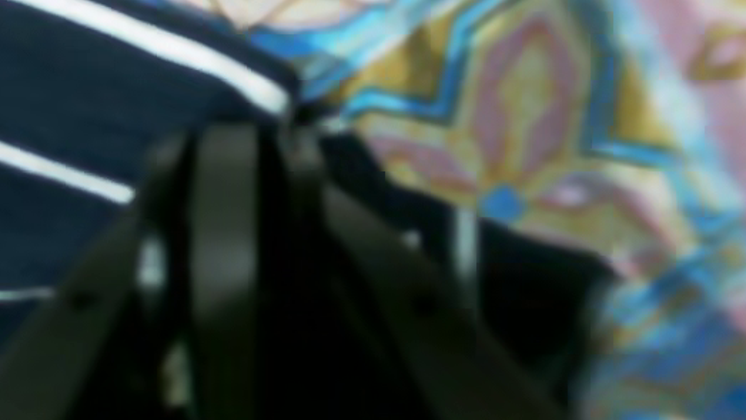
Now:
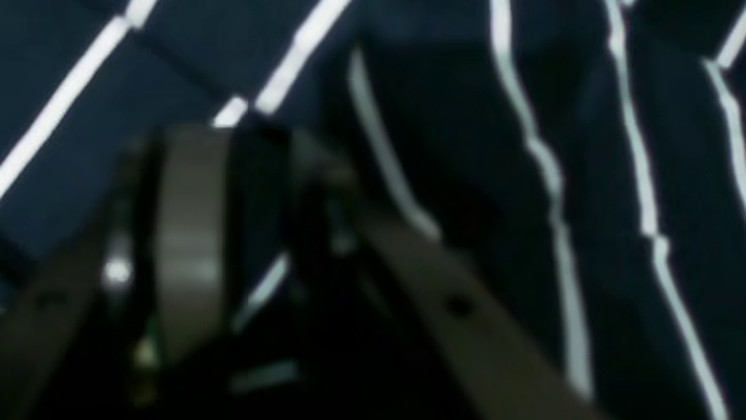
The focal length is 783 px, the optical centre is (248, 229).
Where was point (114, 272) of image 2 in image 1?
on the gripper
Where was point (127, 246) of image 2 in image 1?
on the gripper
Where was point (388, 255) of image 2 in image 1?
on the gripper
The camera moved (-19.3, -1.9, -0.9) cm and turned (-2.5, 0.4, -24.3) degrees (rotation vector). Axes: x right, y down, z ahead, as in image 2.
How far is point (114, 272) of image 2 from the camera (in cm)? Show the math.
Same point in image 1: it moves with the camera, so can't triangulate
Estimated depth ≈ 9.2 cm
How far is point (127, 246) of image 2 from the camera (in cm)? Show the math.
Same point in image 1: it moves with the camera, so can't triangulate
Estimated depth ≈ 9.6 cm
